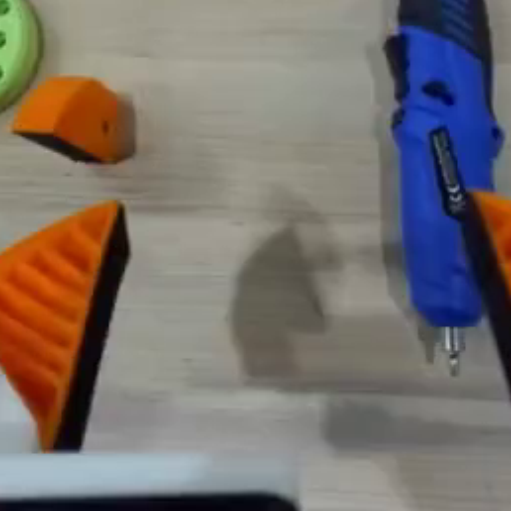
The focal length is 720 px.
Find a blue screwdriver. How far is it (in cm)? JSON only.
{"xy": [448, 135], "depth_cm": 35.5}
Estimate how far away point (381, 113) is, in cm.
40.2
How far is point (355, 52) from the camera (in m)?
0.409
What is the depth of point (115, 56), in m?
0.418
